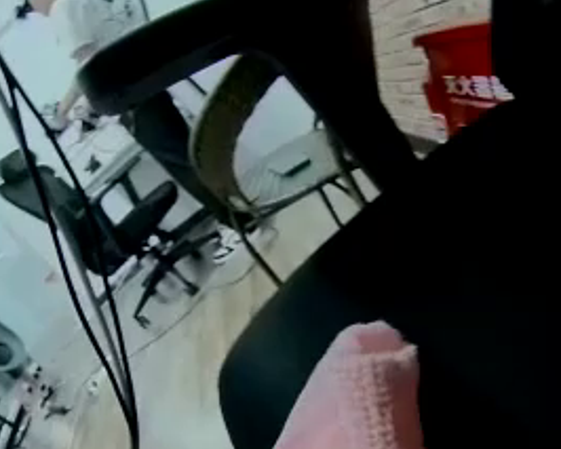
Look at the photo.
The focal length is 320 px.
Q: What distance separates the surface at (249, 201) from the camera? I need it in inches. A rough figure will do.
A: It's 28 in away.
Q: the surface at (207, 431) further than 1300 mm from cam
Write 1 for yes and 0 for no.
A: 0
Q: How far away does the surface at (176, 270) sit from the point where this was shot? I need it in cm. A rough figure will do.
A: Maybe 185 cm.
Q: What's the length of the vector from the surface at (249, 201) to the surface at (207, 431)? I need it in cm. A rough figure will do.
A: roughly 69 cm
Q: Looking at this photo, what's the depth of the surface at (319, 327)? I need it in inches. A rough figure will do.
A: Around 7 in.
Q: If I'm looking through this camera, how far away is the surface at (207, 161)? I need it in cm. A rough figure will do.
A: Depth: 61 cm.
